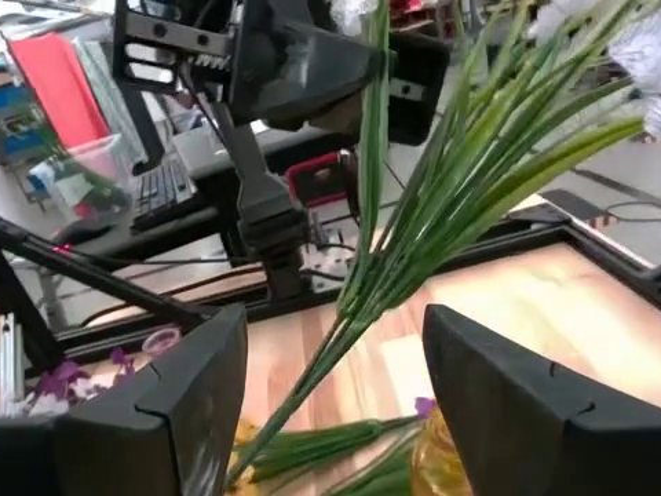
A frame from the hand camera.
Is it point [131, 188] or point [0, 145] that's farther from the camera?
A: point [0, 145]
B: point [131, 188]
Answer:
A
Is point [127, 232] nearer the camera than point [69, 54] is?
A: Yes
B: No
Answer:
A
Please identify which of point [623, 194] and point [98, 186] is nearest the camera.
A: point [98, 186]
B: point [623, 194]
Answer:
A
